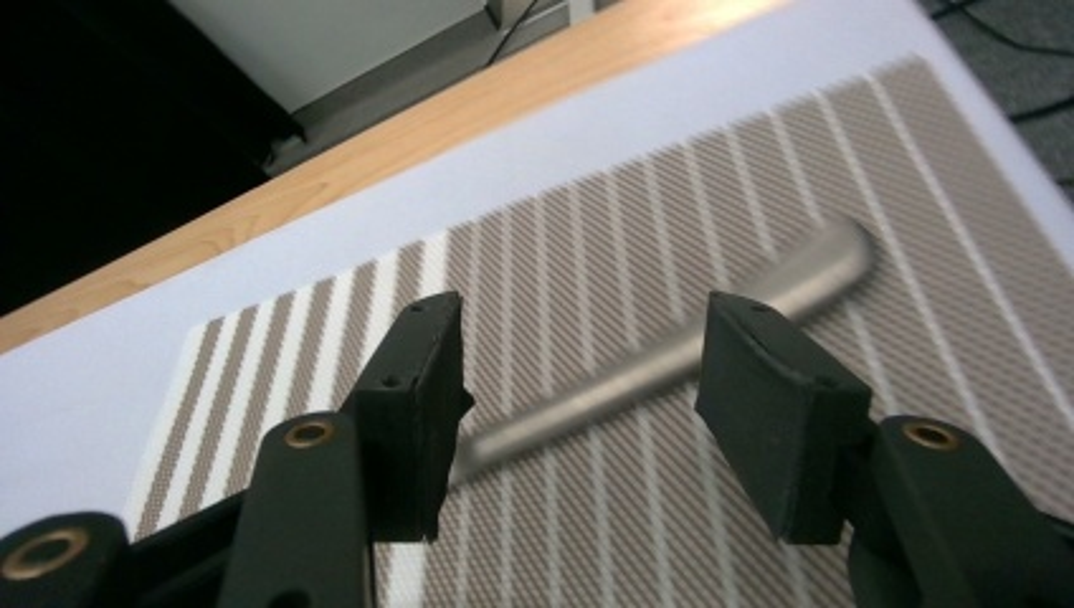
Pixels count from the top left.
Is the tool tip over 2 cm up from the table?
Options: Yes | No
Yes

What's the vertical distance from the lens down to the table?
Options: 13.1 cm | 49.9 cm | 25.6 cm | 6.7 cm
13.1 cm

